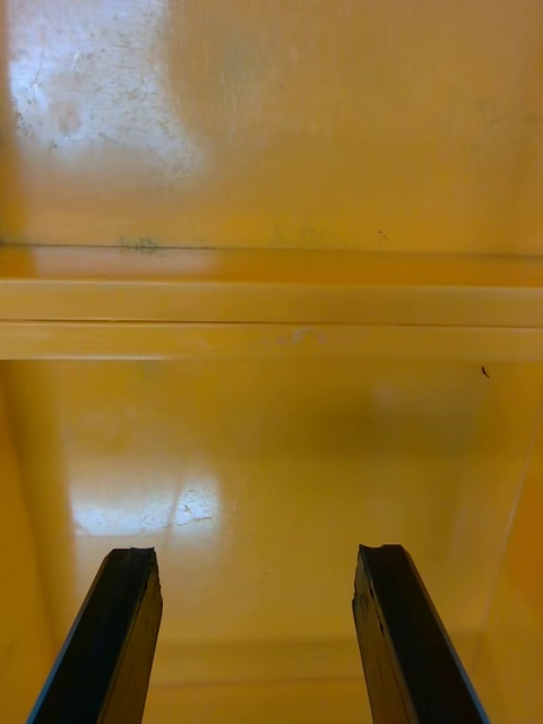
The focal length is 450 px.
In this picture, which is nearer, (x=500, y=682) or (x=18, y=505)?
(x=18, y=505)

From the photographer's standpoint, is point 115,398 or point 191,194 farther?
point 115,398

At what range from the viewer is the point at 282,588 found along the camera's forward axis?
29.1cm

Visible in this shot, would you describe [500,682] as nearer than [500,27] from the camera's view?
No

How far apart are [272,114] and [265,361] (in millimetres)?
119

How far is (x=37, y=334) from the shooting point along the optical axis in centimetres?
16.1

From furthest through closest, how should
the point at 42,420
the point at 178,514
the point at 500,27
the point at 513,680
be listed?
1. the point at 513,680
2. the point at 178,514
3. the point at 42,420
4. the point at 500,27

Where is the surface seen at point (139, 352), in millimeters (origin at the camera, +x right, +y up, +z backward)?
(-45, -1, -165)

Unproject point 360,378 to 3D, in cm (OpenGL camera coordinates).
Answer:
(5.5, -1.5, -24.5)

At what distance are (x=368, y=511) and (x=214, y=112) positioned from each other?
23.7 centimetres

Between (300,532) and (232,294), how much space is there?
0.18m

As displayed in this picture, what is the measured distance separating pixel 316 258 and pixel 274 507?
152 mm

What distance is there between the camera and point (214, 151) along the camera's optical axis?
20.4 centimetres

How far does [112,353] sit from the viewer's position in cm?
16.5

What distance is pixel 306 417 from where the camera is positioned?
251 mm

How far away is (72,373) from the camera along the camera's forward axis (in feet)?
0.77

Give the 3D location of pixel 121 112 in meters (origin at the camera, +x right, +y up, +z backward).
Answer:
(-0.062, 0.106, -0.197)

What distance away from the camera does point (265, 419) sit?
250mm

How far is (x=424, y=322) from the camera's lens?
0.17 meters

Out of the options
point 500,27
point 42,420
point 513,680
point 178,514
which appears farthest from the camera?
point 513,680

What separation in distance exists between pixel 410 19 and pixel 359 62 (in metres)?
0.03

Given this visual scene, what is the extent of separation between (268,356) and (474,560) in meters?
0.23

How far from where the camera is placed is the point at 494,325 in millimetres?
168
